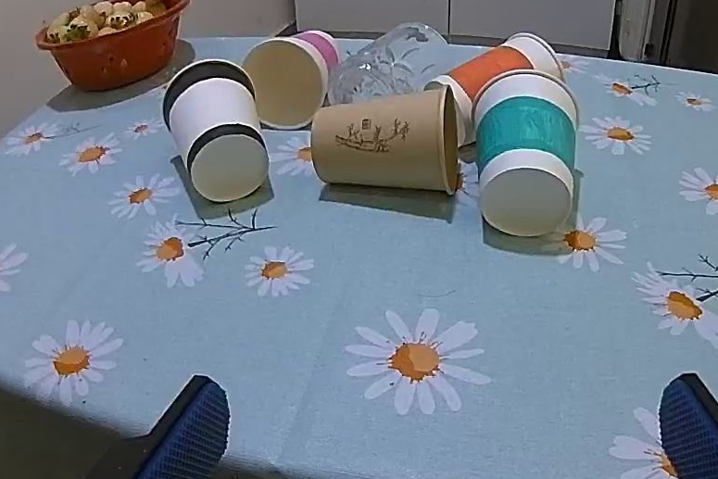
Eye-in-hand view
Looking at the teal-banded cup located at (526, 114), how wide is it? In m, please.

0.057 metres

